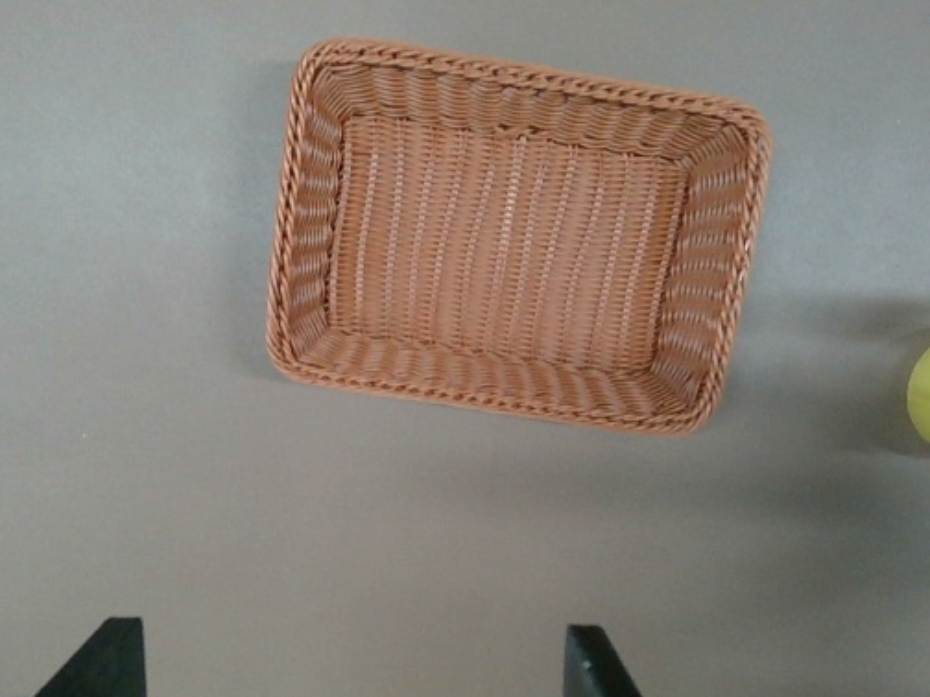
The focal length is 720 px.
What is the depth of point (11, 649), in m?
0.639
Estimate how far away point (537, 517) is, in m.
0.620
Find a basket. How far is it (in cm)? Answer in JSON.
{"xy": [519, 238], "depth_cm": 57.5}
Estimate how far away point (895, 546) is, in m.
0.627
